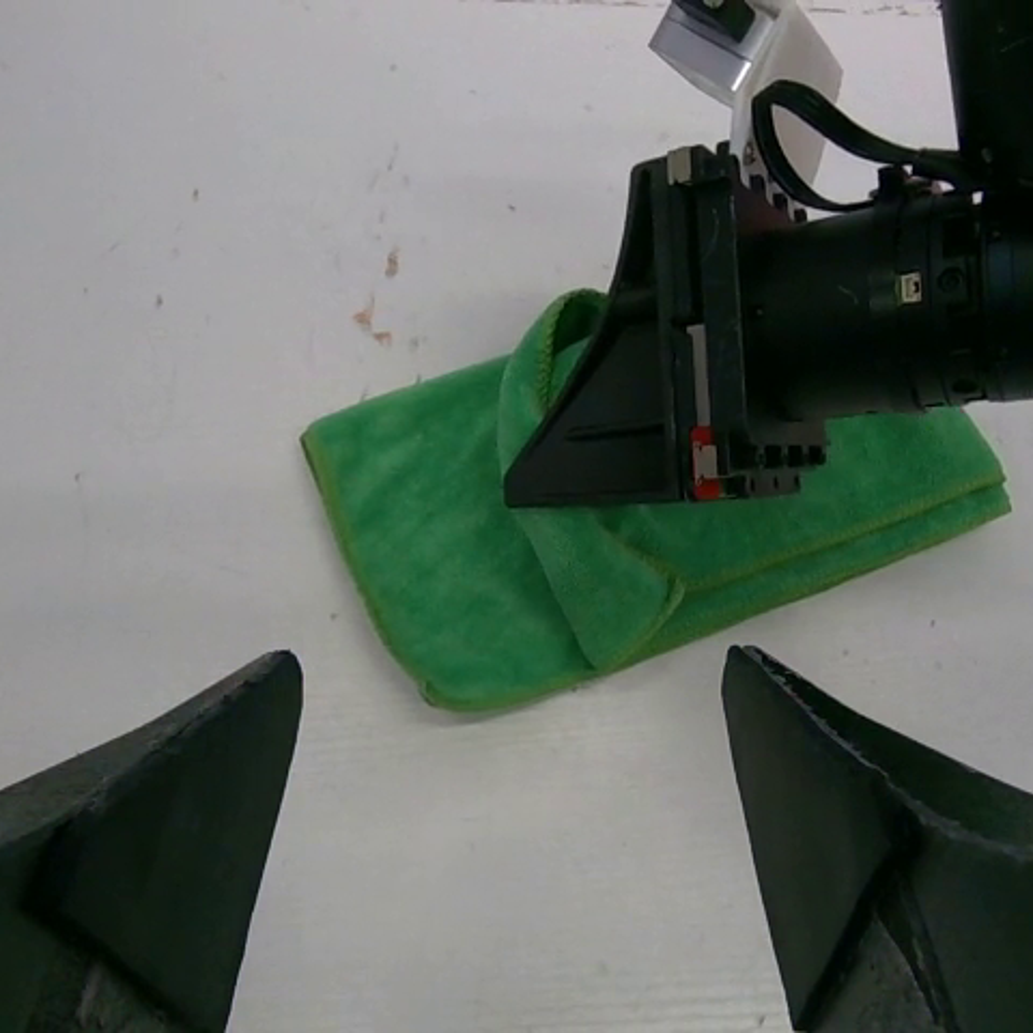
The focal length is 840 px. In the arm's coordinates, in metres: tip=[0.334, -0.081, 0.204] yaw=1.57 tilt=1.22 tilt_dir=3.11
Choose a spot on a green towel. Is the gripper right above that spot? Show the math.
Green towel: pixel (500, 603)
Spot straight below the gripper: (490, 765)
Gap right in the picture ≈ 0.002 m
Gap up in the picture ≈ 0.060 m
Picture right, in the arm's axes = (cos(yaw), sin(yaw)) = (cos(1.57), sin(1.57)) = (0.001, 1.000)
Picture up, in the arm's axes = (-sin(yaw), cos(yaw)) = (-1.000, 0.001)
Move = gap right · picture right + gap up · picture up = 0.002 · (0.001, 1.000) + 0.060 · (-1.000, 0.001) = (-0.060, 0.002) m
New position = tip + move = (0.334, -0.081) + (-0.060, 0.002) = (0.274, -0.079) m
Length of the move = √((-0.060)² + 0.002²) = 0.060 m
Lined up (within 0.02 m)? 0.060 ≥ 0.02, so no
